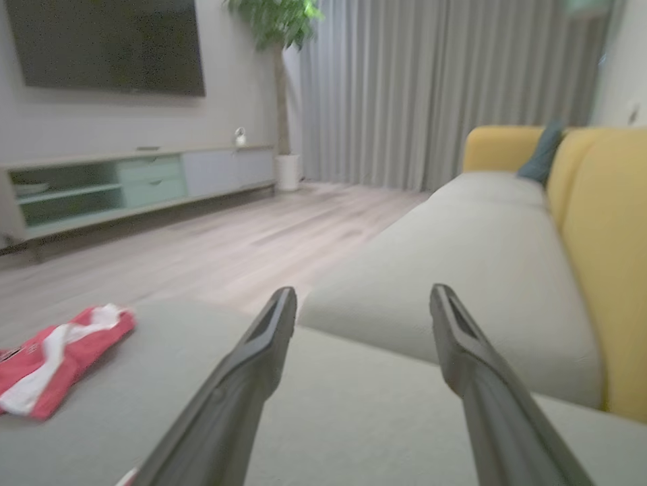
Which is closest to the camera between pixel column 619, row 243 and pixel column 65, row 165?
pixel column 619, row 243
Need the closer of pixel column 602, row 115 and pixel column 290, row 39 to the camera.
pixel column 602, row 115
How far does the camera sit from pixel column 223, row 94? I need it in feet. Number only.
10.5
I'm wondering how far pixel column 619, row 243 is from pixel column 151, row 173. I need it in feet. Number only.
8.1
